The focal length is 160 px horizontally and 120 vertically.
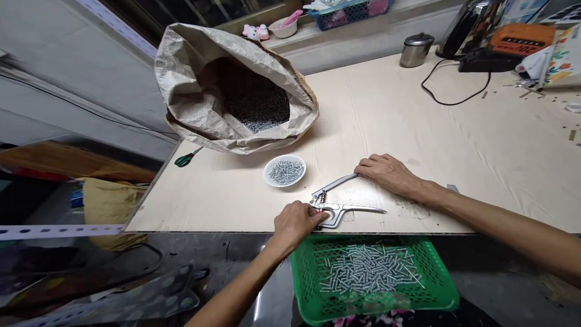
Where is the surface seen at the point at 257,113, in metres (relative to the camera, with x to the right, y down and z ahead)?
(-0.105, -0.219, 0.543)

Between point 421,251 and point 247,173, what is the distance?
489mm

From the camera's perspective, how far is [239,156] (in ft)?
1.885

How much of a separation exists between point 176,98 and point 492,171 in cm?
67.7

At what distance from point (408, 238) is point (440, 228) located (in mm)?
105

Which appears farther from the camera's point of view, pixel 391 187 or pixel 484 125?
pixel 484 125

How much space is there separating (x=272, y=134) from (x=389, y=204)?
0.343 meters

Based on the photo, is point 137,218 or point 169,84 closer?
point 169,84

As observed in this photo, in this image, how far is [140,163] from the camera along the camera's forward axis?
135.7 centimetres

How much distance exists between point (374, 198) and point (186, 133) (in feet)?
1.517

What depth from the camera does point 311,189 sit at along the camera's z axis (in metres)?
0.402

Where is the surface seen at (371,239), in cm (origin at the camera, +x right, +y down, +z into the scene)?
(19.4, 24.2, 38.5)

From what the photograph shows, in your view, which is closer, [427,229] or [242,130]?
[427,229]

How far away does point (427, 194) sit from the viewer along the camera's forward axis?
0.827 ft

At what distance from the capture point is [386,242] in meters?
0.371

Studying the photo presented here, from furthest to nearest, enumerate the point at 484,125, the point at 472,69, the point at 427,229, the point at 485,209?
the point at 472,69 > the point at 484,125 > the point at 427,229 > the point at 485,209

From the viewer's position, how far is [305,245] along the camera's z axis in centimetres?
41.7

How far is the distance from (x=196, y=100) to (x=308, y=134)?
1.002 feet

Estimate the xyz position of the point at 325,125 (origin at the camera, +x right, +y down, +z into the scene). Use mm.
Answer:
(110, -160, 500)

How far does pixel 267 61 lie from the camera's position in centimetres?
32.6

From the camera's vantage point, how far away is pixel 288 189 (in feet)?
1.406

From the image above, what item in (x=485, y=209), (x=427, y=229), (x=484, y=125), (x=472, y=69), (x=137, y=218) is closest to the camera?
(x=485, y=209)

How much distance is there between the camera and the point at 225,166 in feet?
1.885
